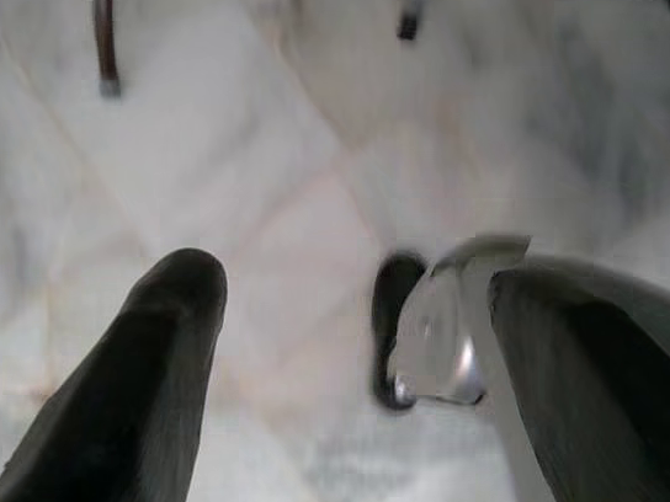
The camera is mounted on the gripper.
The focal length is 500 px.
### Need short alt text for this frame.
Two dark gripper fingers over a pale marble-look floor, with a shiny translucent object beside the right one.

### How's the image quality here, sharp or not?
It's soft and blurry, especially the floor and the things along the top edge.

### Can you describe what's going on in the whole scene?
Two dark gripper fingers reach in from the lower left and right over a pale, veined floor. A clear or shiny piece and a dark elongated object sit near the right finger. Two thin leg-like ends show along the top edge.

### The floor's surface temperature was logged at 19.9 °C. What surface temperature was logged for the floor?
The floor was logged at 19.9 °C.

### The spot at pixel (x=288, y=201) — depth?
62.9cm

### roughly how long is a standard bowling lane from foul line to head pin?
60 feet, about 18.3 m

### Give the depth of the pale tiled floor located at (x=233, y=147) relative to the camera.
63.1cm

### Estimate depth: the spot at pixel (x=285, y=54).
63.1cm

